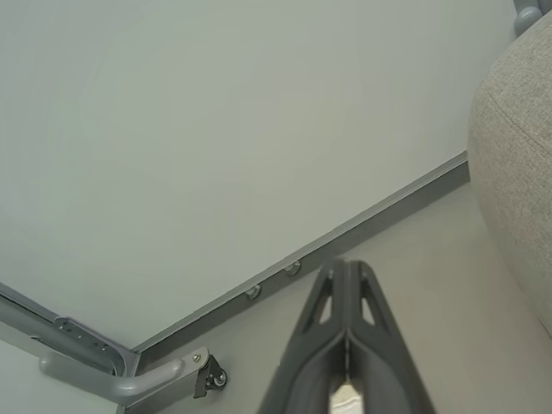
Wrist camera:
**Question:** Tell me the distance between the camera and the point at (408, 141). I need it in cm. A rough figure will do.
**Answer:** 64

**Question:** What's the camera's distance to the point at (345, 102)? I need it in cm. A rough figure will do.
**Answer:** 61

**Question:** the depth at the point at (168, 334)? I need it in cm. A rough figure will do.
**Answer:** 88

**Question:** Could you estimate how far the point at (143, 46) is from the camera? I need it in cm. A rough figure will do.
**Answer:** 56

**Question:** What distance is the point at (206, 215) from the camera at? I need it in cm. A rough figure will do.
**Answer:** 71

